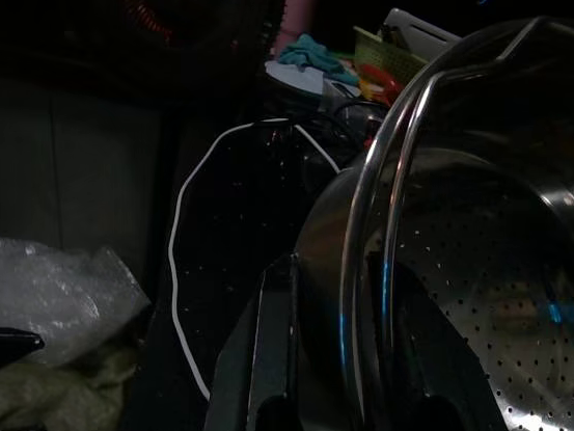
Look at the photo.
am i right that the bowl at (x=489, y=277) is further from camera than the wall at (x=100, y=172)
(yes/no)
no
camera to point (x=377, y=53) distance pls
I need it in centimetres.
75 cm
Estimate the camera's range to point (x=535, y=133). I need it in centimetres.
16 cm
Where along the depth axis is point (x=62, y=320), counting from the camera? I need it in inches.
31 in
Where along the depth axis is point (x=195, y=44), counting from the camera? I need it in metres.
0.59 m
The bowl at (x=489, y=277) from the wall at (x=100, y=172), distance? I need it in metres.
0.82 m
